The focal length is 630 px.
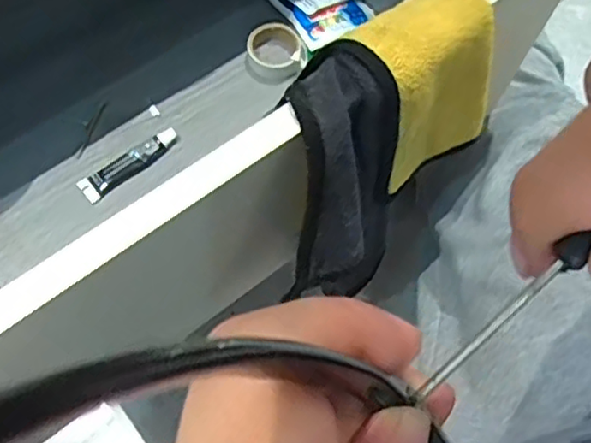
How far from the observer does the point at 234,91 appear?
0.54 m

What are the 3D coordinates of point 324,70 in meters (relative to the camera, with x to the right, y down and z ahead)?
(0.015, -0.079, 0.326)

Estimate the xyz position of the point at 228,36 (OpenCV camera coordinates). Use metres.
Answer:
(-0.063, -0.174, 0.587)

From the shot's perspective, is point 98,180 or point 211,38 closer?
point 98,180

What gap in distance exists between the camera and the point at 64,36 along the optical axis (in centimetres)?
53.7

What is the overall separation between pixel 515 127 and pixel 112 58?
0.36m

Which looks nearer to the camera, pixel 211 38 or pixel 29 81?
pixel 29 81

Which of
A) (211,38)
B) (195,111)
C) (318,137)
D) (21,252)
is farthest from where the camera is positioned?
(211,38)

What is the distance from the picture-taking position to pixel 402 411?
107mm

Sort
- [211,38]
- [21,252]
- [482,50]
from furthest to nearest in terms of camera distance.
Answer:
1. [211,38]
2. [21,252]
3. [482,50]

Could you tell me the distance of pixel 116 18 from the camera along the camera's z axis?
0.56 metres

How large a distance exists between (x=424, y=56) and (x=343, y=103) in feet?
0.17

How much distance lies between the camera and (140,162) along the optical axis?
499 millimetres

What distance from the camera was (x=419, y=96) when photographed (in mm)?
346

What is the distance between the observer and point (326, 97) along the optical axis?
320 millimetres

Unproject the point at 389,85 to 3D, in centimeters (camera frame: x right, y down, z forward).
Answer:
(5.0, -7.2, 33.2)

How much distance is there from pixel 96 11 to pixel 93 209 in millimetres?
183

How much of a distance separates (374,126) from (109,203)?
0.799ft

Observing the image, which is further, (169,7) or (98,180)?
(169,7)

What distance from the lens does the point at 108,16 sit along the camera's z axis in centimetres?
55.1

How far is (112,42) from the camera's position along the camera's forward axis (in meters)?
0.56

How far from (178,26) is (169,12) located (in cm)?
1.5

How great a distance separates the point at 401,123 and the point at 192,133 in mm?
219
